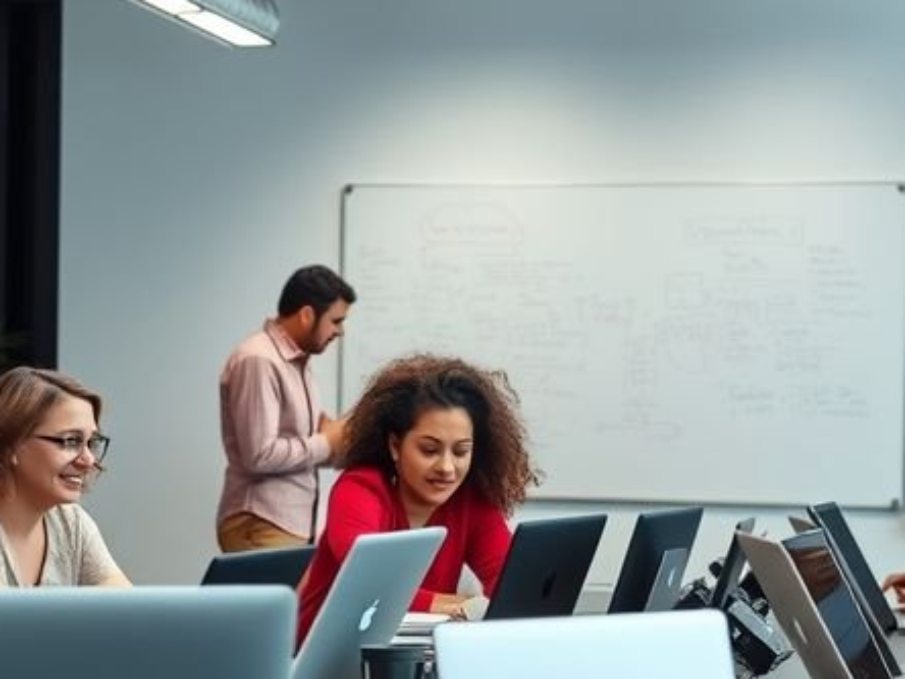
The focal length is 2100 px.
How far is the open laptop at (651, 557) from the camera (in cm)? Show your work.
Endpoints: (701, 507), (609, 613)
True size ≈ 23.9 cm
Size in the image = √((701 − 609)² + (613 − 507)²) = 140 px
Distance from the camera = focal length × true size / size in the image = 2100 × 23.9 / 140 = 358.5 cm
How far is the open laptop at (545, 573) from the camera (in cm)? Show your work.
Endpoints: (482, 618), (606, 516)
True size ≈ 25.8 cm
Size in the image = √((606 − 482)² + (618 − 516)²) = 161 px
Distance from the camera = focal length × true size / size in the image = 2100 × 25.8 / 161 = 336.5 cm
